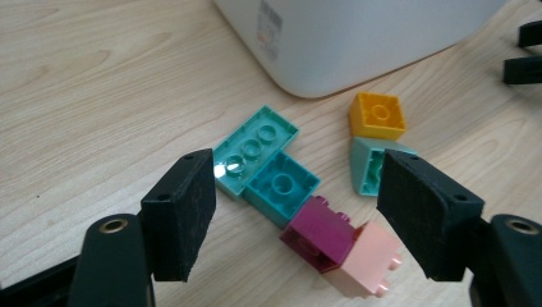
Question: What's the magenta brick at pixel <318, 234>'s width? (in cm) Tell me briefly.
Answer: Looks like 3.1cm.

